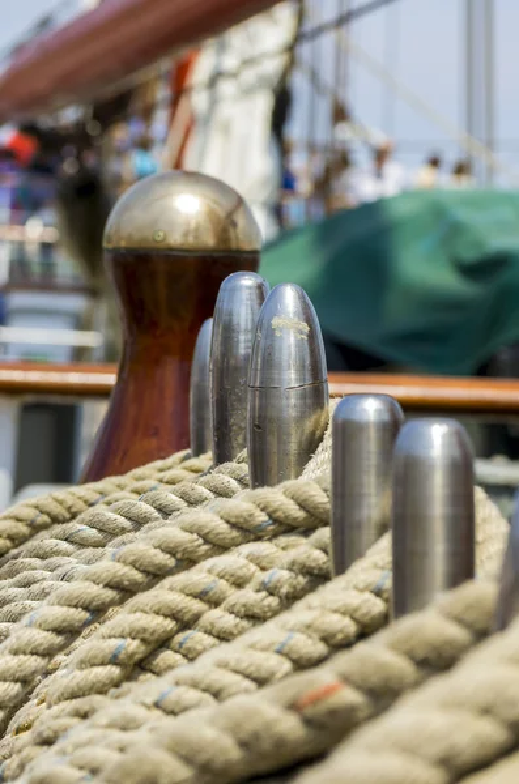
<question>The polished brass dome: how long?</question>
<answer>0.4 feet</answer>
